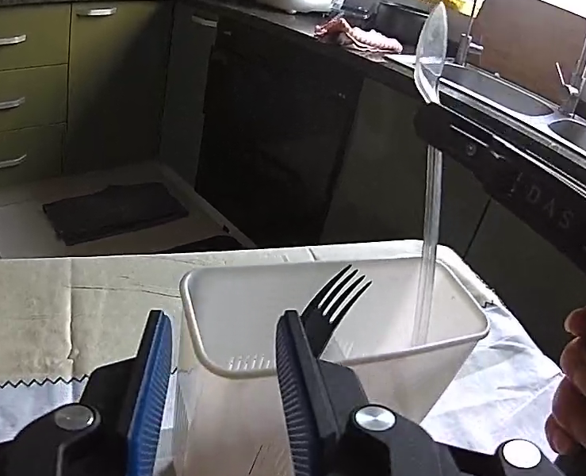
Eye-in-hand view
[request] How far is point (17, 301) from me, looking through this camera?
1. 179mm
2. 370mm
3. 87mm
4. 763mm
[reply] 2
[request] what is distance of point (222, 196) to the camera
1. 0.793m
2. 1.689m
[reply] 2
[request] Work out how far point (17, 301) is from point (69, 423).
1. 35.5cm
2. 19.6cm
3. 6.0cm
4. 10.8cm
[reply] 1
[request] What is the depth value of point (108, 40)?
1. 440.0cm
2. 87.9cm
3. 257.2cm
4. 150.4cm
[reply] 4
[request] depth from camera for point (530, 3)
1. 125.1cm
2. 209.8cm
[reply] 1
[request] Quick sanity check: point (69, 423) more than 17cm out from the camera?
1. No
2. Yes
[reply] 1
